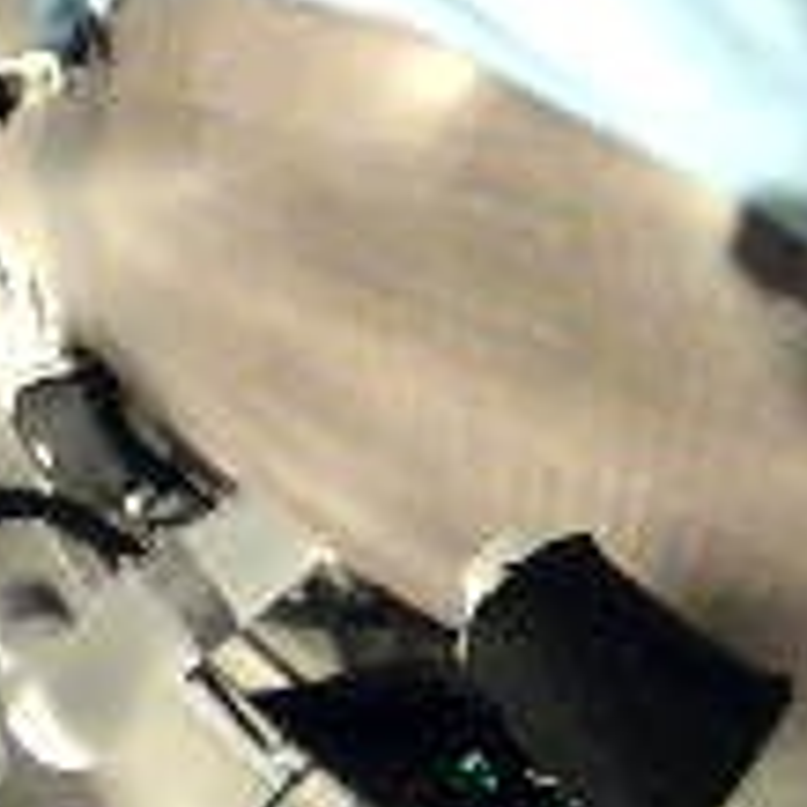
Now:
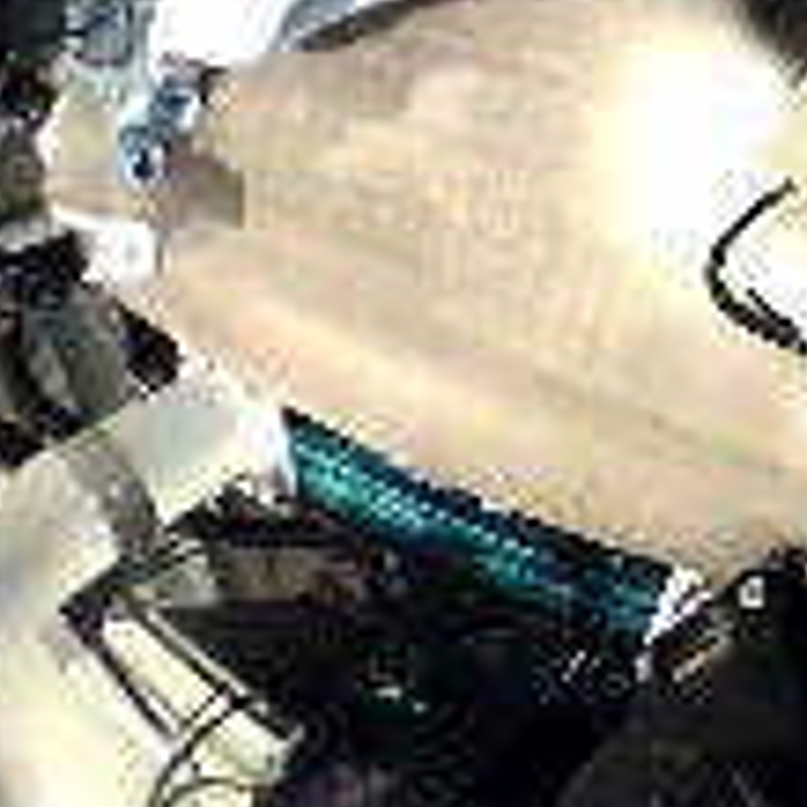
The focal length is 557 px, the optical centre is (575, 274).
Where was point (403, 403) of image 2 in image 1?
[431, 575]
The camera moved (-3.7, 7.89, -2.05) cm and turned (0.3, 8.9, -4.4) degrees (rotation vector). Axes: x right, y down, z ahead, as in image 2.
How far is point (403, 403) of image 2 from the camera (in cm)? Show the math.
Match in image 1: (431, 575)
Lens distortion: too large to triangulate
Depth ~ 24.9 cm
